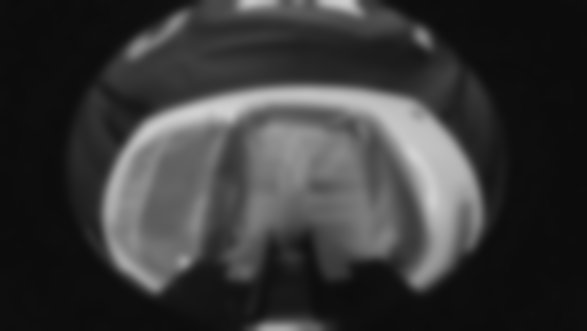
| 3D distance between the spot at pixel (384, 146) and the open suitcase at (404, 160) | 3.8 centimeters |
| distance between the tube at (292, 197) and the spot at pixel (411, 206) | 13.1 centimeters |
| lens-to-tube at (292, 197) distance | 10.9 centimeters |
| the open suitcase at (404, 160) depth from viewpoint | 13.3 centimeters |
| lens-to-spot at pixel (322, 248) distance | 9.6 centimeters |
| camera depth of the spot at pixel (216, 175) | 11.5 centimeters |
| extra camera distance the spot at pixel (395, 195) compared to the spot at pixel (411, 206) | 2.6 centimeters |
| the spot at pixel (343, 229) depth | 14.9 centimeters |
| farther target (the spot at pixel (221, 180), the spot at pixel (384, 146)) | the spot at pixel (384, 146) |
